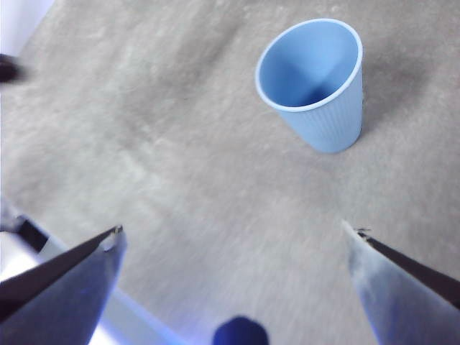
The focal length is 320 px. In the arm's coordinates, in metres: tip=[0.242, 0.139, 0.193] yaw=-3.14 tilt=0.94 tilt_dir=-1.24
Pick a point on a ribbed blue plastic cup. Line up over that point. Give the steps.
Ribbed blue plastic cup: pixel (309, 75)
Spot straight below the gripper: (319, 295)
Offset right in the image ≈ 0.024 m (measured parallel to the ground, though from here the point appears left of the landing spot)
Offset up in the image ≈ 0.190 m
Image right, in the arm's axes = (cos(yaw), sin(yaw)) = (cos(-3.14), sin(-3.14)) = (-1.000, -0.002)
Image up, in the arm's axes = (-sin(yaw), cos(yaw)) = (0.002, -1.000)
Move = offset right * image right + offset up * image up = 0.024 * (-1.000, -0.002) + 0.190 * (0.002, -1.000) = (-0.024, -0.190) m
New position = tip + move = (0.242, 0.139) + (-0.024, -0.190) = (0.218, -0.051) m
Distance to move = sqrt((-0.024)^2 + (-0.190)^2) = 0.192 m
Lined up before moving (within 0.02 m)? 0.192 >= 0.02, so no
